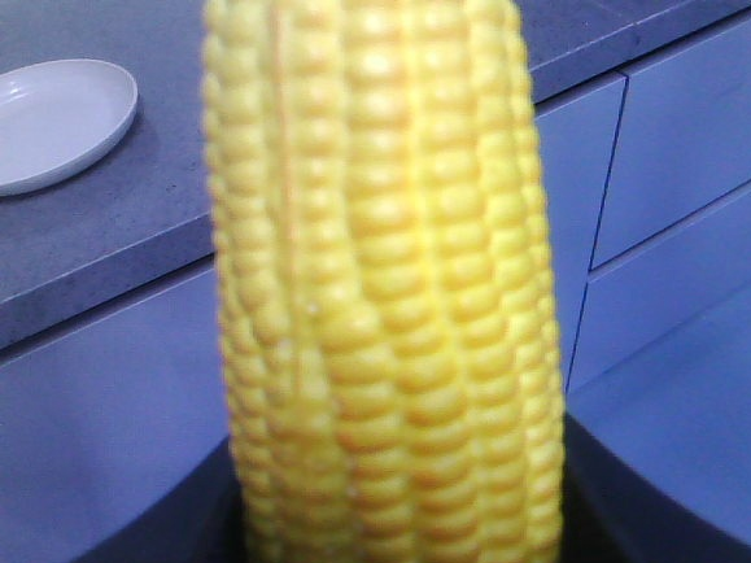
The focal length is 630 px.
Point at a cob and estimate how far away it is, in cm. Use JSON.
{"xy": [391, 340], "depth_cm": 7.7}
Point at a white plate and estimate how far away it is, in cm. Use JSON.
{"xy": [68, 110], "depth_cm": 64.9}
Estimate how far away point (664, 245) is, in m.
1.121
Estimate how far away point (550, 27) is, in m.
0.697
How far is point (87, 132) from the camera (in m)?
0.626
